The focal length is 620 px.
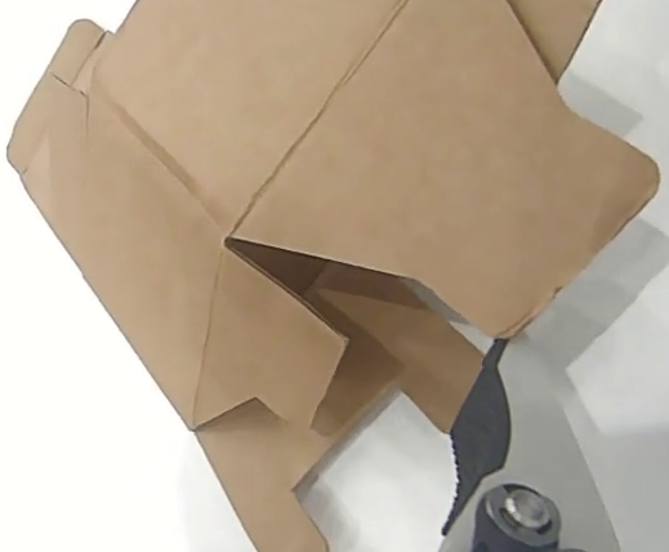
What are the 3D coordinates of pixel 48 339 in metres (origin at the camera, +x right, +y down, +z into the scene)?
(-0.118, 0.027, 0.240)

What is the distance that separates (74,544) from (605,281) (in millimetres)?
192

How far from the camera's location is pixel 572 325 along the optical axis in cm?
15.0

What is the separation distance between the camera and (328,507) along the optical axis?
0.169 metres

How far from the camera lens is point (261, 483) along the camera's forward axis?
17.5 cm

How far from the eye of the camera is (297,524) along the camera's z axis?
16.8 cm

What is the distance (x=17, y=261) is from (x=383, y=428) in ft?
0.618

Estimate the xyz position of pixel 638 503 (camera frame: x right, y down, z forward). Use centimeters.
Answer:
(6.0, 4.6, 13.8)

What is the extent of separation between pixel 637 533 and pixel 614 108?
0.297 ft

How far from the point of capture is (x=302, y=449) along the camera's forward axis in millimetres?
173

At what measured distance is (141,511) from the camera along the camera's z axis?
0.199m

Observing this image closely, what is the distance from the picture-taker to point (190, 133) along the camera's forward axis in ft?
0.513

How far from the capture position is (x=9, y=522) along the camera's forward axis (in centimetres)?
23.2

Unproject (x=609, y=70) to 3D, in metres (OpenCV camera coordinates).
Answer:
(0.061, -0.046, 0.158)

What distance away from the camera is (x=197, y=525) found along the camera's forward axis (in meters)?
0.188
